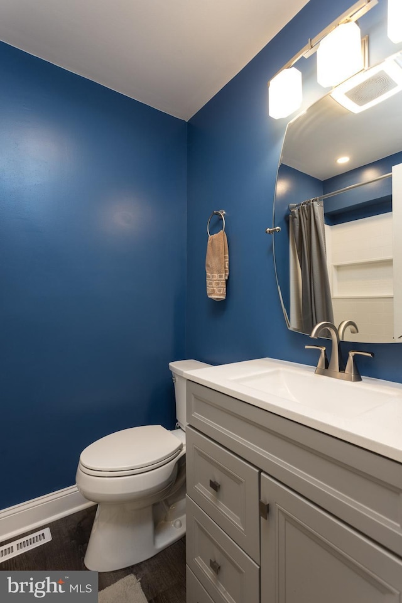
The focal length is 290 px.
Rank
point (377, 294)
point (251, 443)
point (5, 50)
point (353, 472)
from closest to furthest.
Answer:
1. point (353, 472)
2. point (251, 443)
3. point (377, 294)
4. point (5, 50)

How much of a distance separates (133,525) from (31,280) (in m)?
1.28

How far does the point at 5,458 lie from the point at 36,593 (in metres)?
0.59

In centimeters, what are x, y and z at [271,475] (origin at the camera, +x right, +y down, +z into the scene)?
(18, 45, 76)

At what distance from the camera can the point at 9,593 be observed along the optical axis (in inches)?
43.8

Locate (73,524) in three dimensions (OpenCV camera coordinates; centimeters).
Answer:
(-67, 116, 153)

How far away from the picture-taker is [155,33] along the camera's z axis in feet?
4.67

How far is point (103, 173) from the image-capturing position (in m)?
1.75

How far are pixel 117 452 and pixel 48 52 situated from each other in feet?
6.69

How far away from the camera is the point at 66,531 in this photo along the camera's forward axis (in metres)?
1.48

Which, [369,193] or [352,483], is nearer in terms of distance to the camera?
[352,483]

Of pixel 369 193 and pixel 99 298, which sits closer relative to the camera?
pixel 369 193

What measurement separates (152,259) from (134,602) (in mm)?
1640

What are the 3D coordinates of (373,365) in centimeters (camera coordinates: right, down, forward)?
(62, 23, 105)

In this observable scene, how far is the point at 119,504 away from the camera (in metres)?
1.25

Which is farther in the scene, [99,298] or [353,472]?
[99,298]

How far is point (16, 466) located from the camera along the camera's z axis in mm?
1480

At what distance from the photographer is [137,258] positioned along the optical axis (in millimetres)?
1868

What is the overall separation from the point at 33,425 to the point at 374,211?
184cm

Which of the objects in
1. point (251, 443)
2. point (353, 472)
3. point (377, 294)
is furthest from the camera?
point (377, 294)

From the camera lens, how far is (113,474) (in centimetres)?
120

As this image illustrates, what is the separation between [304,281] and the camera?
49.2 inches

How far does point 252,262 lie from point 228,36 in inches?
43.2
